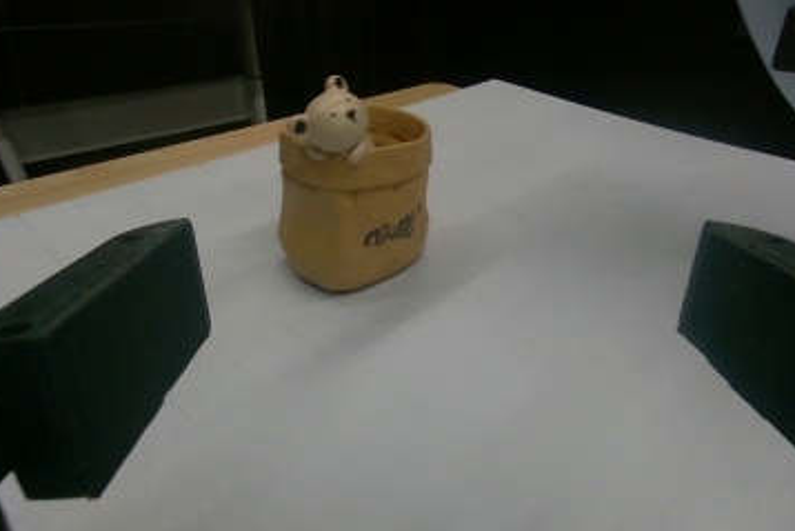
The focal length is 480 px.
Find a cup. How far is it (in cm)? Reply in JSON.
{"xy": [354, 212], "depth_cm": 23.0}
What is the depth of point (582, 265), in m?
0.293
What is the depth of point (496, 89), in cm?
59.9
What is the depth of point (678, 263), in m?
0.301
